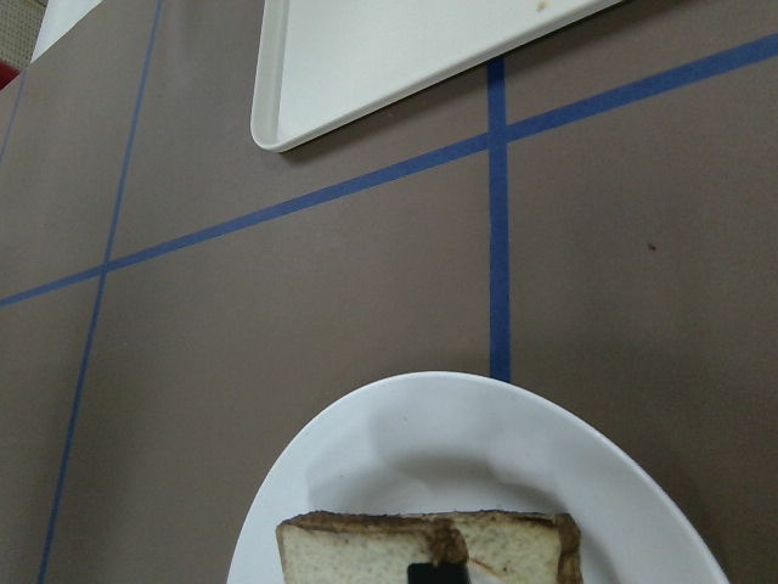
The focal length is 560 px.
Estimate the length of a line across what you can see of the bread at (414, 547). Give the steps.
Actual span ~ 10.2 cm
Edge pixels: (280, 547), (578, 547)
Span in the image = 578 - 280 = 298 px
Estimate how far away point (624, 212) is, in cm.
23.9
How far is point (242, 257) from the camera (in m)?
0.397
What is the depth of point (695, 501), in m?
0.196
